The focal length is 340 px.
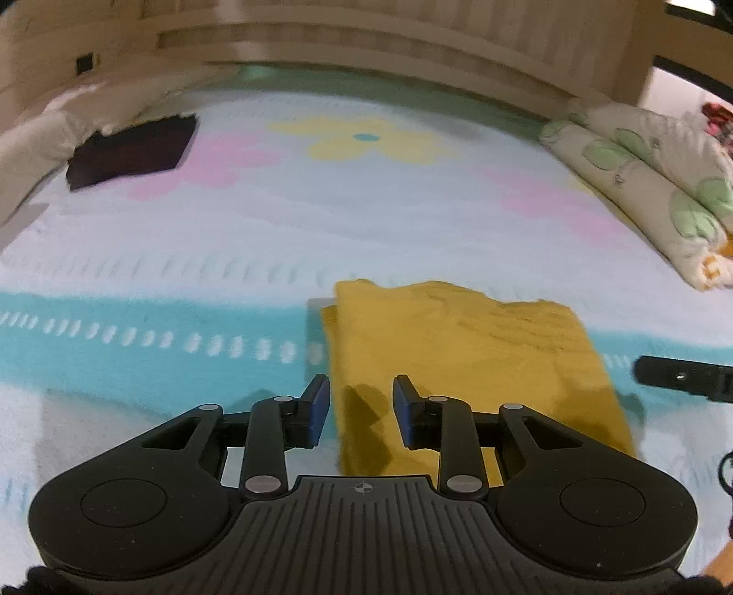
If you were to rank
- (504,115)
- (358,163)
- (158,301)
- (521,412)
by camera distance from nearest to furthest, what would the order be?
(521,412), (158,301), (358,163), (504,115)

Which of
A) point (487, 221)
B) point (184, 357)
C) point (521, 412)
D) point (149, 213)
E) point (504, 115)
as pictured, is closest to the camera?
point (521, 412)

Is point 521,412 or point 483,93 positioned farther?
point 483,93

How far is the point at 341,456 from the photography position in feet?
0.549

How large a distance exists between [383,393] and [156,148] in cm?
49.8

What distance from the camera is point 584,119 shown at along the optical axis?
0.693 m

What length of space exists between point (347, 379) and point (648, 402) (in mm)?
293

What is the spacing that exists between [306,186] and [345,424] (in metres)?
0.316

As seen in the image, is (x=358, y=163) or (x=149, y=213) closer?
(x=149, y=213)

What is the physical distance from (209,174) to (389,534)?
454 millimetres

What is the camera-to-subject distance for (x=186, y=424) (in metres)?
0.084

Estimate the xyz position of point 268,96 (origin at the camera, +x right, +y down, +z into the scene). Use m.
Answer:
(-0.230, -0.514, 0.692)

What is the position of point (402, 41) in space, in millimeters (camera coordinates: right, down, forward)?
(128, -884, 874)

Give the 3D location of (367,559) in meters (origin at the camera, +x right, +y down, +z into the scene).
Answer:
(0.001, 0.040, 0.044)

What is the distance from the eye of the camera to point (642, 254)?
1.528ft

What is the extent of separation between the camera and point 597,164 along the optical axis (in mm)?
619

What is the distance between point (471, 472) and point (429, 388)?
119 mm

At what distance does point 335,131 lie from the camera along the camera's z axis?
0.557m

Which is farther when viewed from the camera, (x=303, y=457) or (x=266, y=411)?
(x=303, y=457)

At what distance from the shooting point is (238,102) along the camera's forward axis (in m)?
0.641

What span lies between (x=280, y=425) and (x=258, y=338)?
15.3 centimetres

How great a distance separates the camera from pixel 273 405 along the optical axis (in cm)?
9.8

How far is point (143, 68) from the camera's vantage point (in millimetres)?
633
